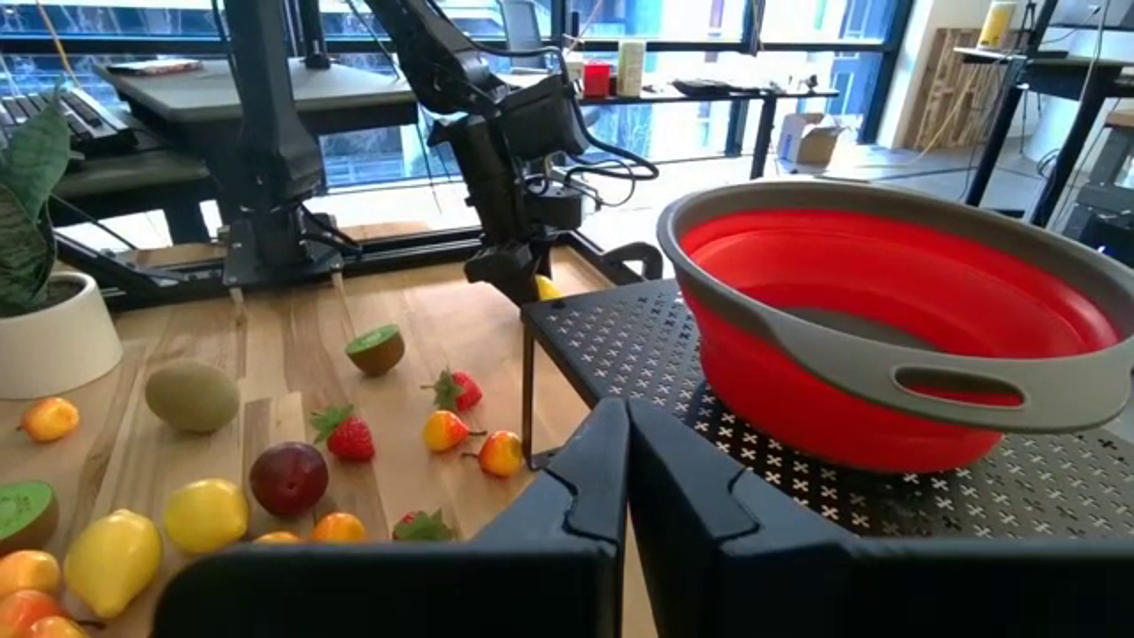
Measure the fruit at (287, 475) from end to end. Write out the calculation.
Physical size ≈ 4.8 cm
Opposite edges: (273, 446), (305, 511)
Apparent size = sqrt((305 - 273)^2 + (511 - 446)^2) = 72 px
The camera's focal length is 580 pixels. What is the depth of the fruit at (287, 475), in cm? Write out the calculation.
Distance = focal length * physical size / apparent size = 580 * 4.8 / 72 = 38.7 cm
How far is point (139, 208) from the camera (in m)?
0.846
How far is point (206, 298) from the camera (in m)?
0.642
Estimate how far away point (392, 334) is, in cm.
51.7
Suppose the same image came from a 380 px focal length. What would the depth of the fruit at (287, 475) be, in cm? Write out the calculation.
Distance = focal length * physical size / apparent size = 380 * 4.8 / 72 = 25.3 cm
